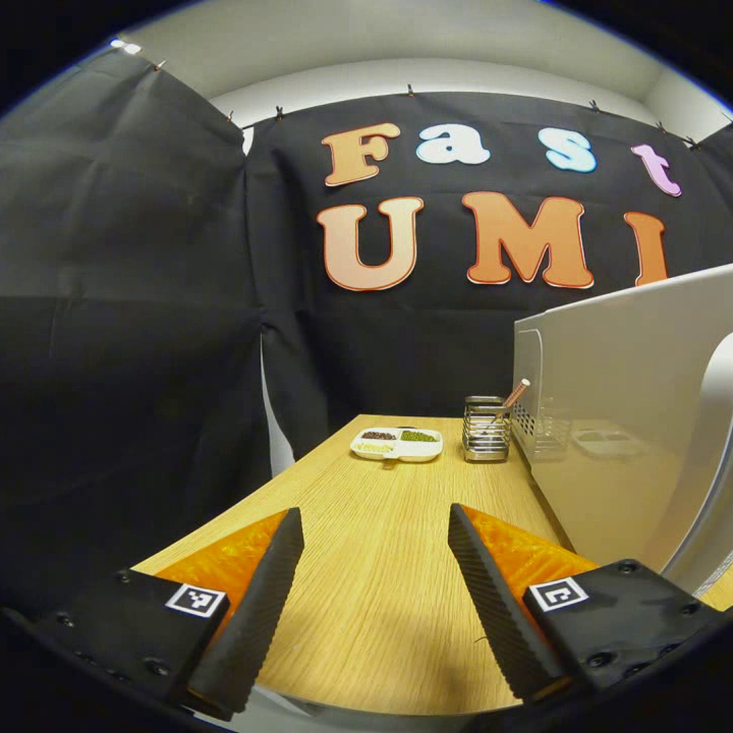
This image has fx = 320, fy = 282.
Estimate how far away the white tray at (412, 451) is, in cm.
56.8
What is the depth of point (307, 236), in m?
0.949
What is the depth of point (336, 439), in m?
0.639
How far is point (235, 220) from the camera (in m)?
0.895
